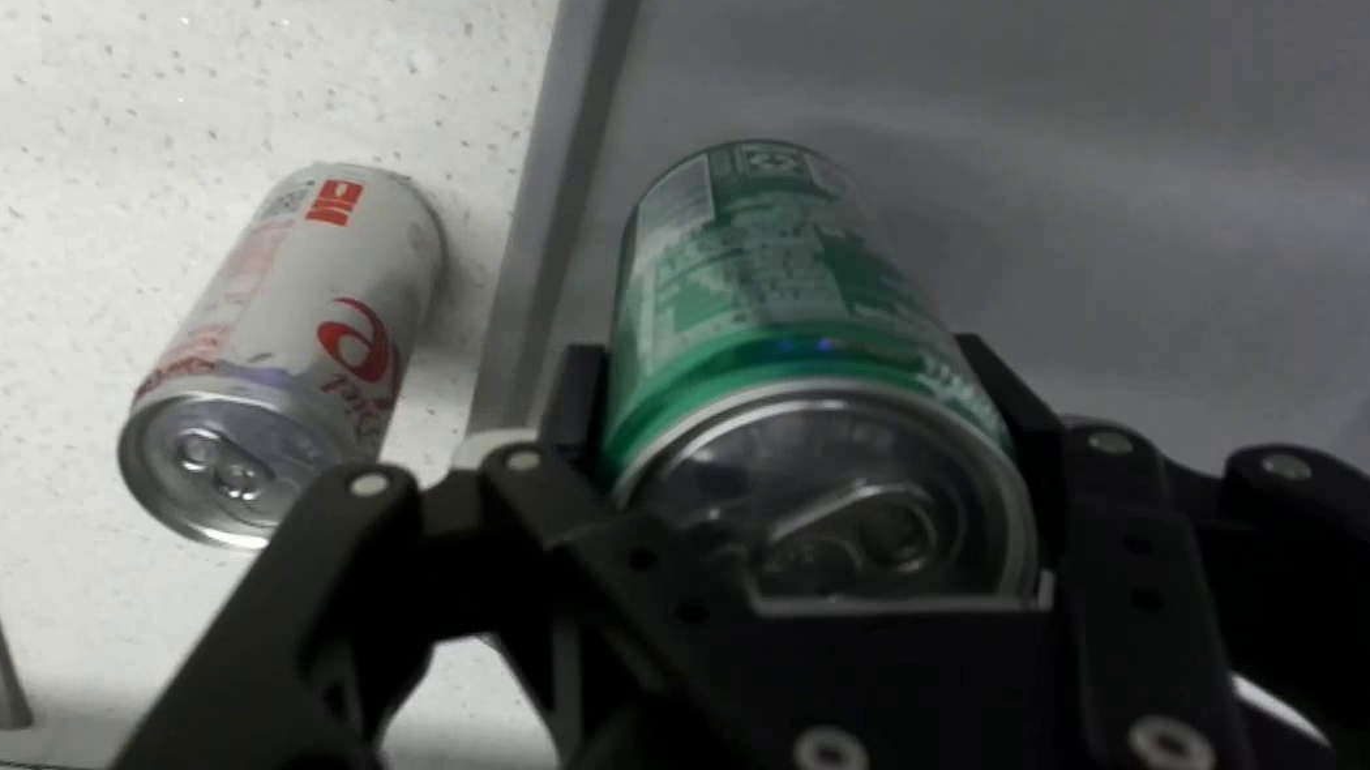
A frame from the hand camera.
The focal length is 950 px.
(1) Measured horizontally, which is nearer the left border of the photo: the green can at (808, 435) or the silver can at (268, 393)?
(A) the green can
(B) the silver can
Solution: B
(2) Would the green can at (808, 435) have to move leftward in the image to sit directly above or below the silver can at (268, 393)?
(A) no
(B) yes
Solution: B
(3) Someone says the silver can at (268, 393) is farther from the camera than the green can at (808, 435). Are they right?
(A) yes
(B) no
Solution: A
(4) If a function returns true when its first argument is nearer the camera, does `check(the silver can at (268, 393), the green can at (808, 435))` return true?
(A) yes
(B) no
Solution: B
